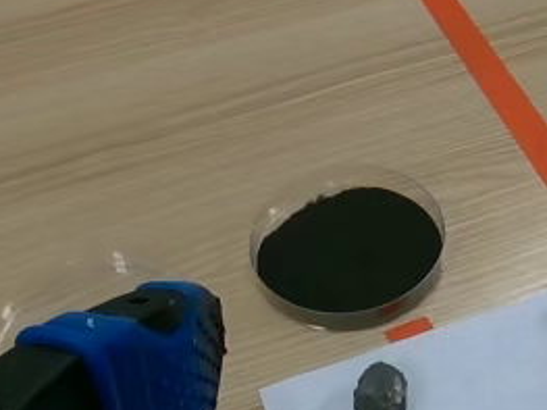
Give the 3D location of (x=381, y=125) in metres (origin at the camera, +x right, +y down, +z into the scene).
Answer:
(0.057, -0.041, 0.431)

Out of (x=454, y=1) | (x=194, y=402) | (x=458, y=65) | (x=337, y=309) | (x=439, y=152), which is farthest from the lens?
(x=454, y=1)

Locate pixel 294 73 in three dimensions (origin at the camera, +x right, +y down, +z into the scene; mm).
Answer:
(13, -71, 471)

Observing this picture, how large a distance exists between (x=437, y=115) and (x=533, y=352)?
0.505 feet

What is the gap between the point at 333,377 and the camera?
0.330m

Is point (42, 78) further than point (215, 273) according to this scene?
Yes

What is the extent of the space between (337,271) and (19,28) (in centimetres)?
28.0

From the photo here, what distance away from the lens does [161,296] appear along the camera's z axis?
11.6 centimetres

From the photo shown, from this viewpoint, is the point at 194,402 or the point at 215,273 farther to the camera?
the point at 215,273

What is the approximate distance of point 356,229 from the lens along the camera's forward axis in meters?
0.380

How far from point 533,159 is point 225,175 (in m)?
0.153

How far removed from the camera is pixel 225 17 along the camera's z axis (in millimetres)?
517

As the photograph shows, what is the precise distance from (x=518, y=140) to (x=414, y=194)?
2.53 inches

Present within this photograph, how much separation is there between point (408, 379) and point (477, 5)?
0.859 ft

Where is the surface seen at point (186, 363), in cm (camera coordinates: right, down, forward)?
(-1.2, 2.1, 11.3)

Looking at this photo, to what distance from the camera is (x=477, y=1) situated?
0.495 meters

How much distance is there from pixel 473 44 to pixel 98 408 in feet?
1.343

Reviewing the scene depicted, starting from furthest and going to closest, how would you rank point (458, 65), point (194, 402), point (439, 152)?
point (458, 65)
point (439, 152)
point (194, 402)

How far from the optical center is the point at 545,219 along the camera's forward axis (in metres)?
0.369

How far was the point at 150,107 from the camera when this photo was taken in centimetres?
46.9

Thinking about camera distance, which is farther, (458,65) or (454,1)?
(454,1)

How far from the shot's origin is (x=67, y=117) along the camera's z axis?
0.473 m

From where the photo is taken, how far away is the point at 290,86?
1.522 ft
